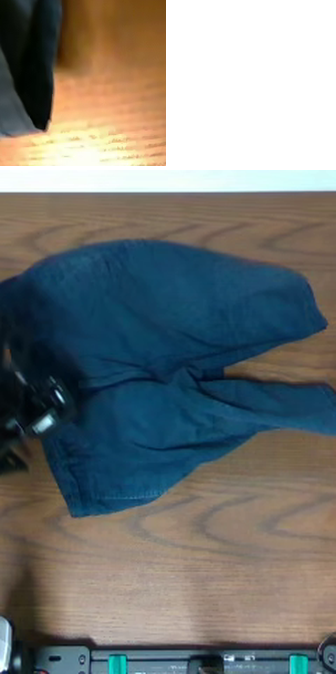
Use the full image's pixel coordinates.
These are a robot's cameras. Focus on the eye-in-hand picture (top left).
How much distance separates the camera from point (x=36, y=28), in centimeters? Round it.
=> Roughly 18 centimeters from the viewpoint.
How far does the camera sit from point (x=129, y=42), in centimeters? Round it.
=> 18 centimeters or so.
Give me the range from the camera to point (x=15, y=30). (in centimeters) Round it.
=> Maybe 18 centimeters.
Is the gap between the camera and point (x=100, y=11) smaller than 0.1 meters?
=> no
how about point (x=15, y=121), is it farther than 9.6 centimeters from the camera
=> yes
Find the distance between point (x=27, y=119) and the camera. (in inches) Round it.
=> The camera is 7 inches from point (x=27, y=119).
